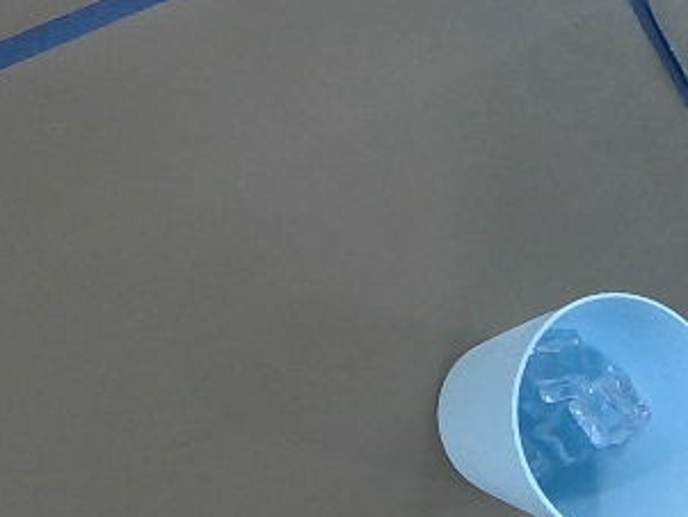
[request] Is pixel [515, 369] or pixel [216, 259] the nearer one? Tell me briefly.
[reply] Of pixel [515, 369] and pixel [216, 259], the shallower in depth is pixel [515, 369].
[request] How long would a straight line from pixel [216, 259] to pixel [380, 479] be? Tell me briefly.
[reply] The estimated distance from pixel [380, 479] to pixel [216, 259] is 0.099 metres.
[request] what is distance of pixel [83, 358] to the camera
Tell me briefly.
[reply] Along the camera's viewing axis, pixel [83, 358] is 0.365 metres out.
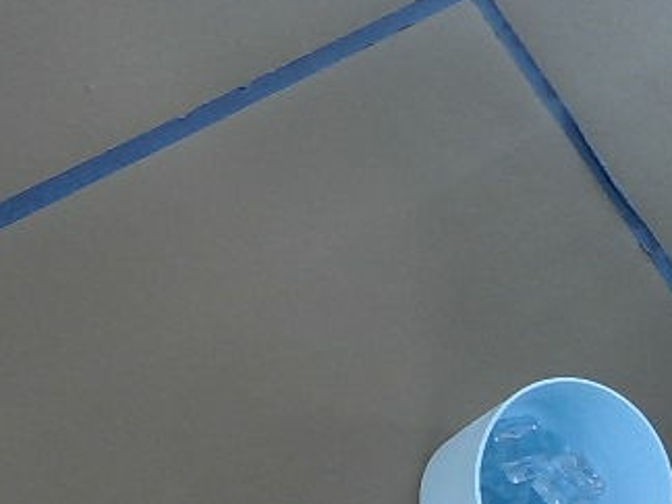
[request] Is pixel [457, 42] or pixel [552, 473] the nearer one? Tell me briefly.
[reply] Of pixel [457, 42] and pixel [552, 473], the shallower in depth is pixel [552, 473].
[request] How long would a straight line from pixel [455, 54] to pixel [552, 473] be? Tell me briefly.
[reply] The estimated distance from pixel [552, 473] to pixel [455, 54] is 0.206 metres.
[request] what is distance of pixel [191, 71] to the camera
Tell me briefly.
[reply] Along the camera's viewing axis, pixel [191, 71] is 0.426 metres out.
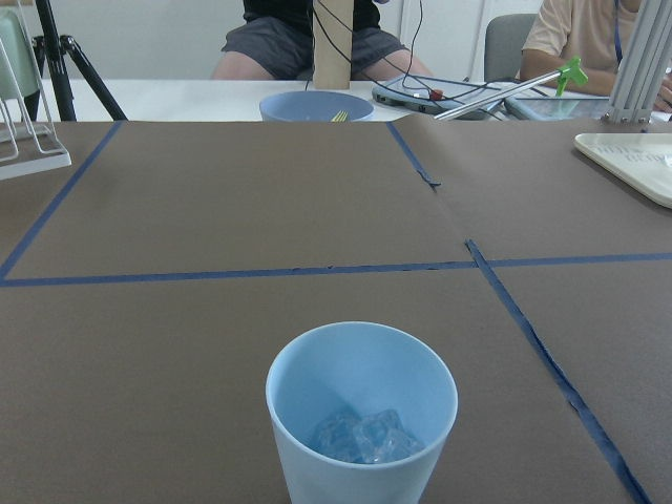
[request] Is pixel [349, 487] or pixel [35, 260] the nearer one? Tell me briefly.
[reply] Of pixel [349, 487] and pixel [35, 260], the shallower in depth is pixel [349, 487].
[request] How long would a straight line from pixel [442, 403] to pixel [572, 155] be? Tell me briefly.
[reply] The estimated distance from pixel [572, 155] to pixel [442, 403] is 0.572 metres.
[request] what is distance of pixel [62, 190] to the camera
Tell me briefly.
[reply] Along the camera's viewing axis, pixel [62, 190] is 0.520 metres out.
